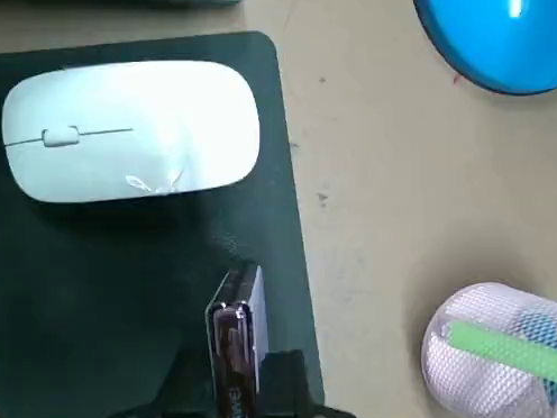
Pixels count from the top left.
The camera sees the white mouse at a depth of 7.3 in.
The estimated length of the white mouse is 4.4 in.
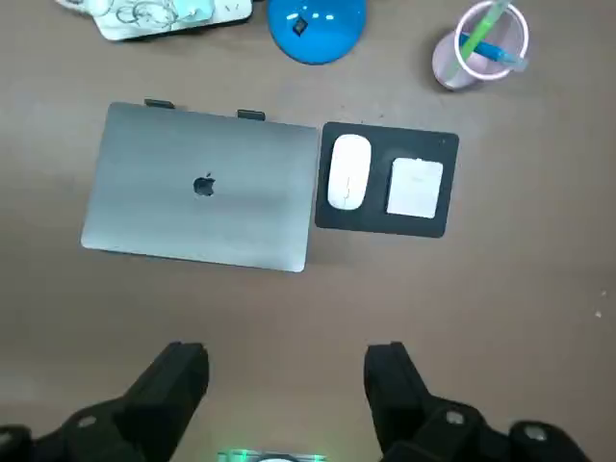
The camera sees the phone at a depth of 22.8 in.
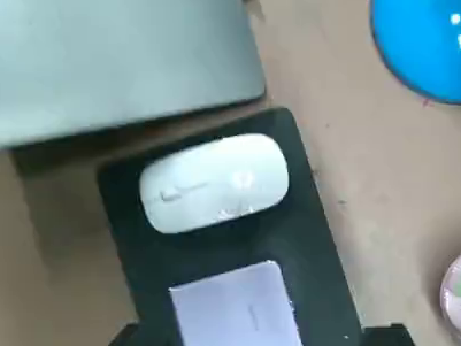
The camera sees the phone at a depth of 13.5 in.
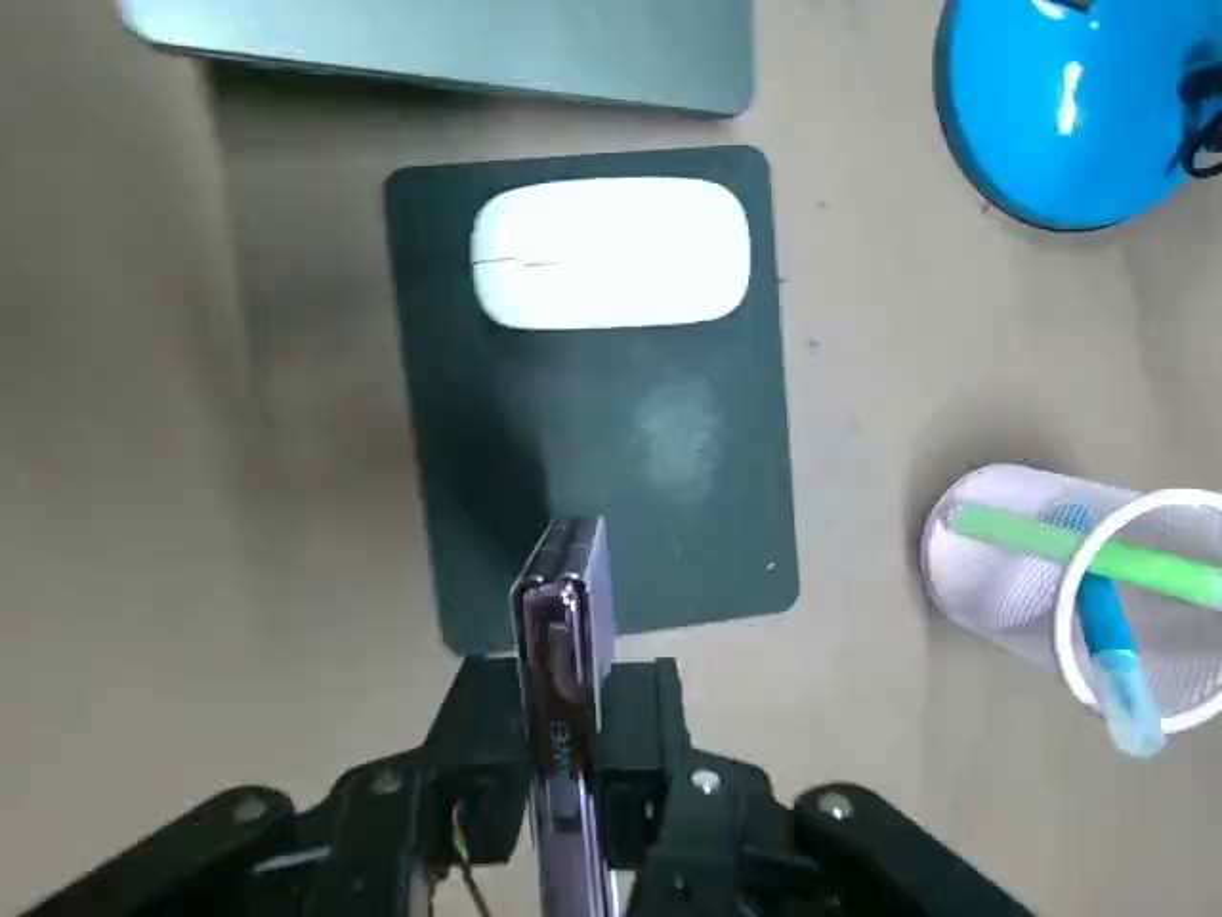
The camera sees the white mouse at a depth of 11.4 in.
